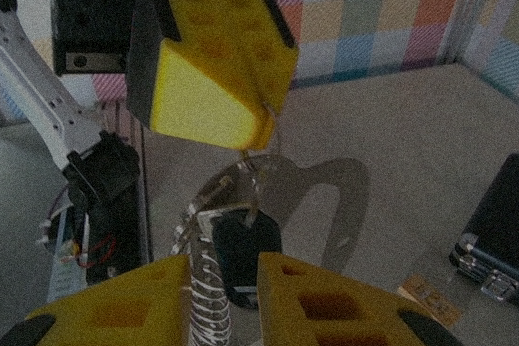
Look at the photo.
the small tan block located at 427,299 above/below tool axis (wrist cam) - down 28.0cm
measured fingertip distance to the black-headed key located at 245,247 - 1.7cm
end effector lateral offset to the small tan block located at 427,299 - right 23.7cm
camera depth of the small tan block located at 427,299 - 41.8cm
